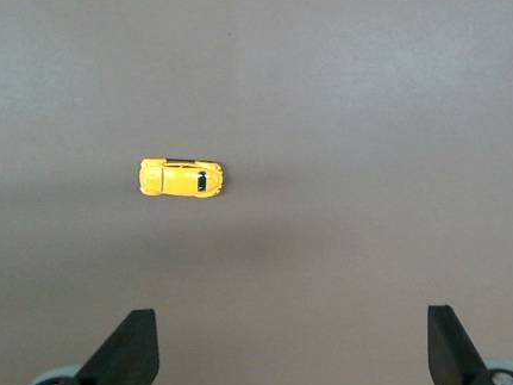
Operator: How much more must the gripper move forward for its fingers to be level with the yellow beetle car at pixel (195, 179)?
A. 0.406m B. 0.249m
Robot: A
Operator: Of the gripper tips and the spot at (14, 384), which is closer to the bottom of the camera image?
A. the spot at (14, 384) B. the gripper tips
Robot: A
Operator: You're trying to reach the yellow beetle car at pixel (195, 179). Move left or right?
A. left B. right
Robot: A
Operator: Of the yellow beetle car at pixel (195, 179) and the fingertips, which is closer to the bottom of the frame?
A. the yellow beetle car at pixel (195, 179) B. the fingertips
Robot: B
